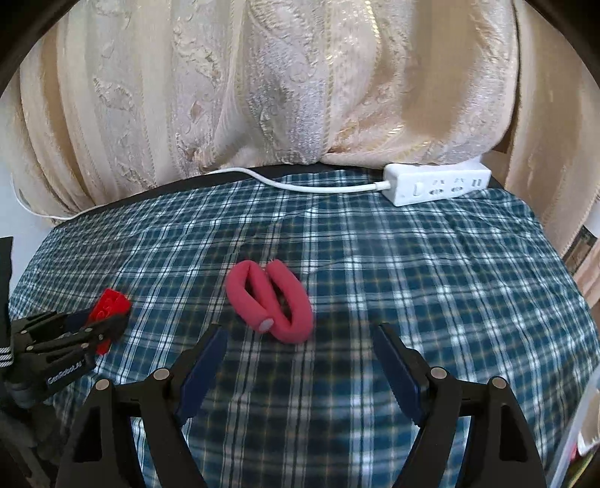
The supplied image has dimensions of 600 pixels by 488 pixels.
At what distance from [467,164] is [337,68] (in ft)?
0.70

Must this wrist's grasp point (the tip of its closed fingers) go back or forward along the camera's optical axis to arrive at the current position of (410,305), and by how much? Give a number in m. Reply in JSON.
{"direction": "forward", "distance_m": 0.034}

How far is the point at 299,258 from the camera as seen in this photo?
0.21 metres

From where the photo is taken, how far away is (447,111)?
0.17 m

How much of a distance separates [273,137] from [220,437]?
0.33 meters

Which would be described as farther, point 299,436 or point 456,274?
point 456,274

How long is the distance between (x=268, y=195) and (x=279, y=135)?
8.3 centimetres

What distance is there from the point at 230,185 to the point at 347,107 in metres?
0.20

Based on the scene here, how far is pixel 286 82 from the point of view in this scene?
19.0cm

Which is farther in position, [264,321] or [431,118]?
[431,118]

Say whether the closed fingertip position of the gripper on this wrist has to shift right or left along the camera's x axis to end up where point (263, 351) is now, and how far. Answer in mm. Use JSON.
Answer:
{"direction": "left", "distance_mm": 28}

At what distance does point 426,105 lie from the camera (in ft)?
0.68

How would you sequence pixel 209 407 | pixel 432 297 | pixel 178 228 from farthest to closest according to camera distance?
pixel 178 228 → pixel 432 297 → pixel 209 407

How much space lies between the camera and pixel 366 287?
18.0cm

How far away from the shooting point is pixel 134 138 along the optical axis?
288 millimetres

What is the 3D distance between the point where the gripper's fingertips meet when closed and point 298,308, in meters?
0.03

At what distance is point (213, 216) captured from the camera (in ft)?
0.90

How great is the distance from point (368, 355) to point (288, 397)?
0.193ft

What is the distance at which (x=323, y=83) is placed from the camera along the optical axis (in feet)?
0.64

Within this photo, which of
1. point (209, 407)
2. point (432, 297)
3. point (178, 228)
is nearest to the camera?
point (209, 407)

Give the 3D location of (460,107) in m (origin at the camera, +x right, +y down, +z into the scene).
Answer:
(0.163, -0.160, 0.153)

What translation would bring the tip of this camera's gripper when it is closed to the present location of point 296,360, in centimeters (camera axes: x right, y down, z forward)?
(-0.5, 2.8, 1.6)

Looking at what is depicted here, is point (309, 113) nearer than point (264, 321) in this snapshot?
No

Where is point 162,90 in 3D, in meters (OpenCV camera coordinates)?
(-0.215, -0.268, 0.230)

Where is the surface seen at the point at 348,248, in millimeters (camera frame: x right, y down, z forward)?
(43, -14, 211)

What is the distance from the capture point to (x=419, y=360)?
0.08 meters

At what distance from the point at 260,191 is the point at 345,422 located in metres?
0.28
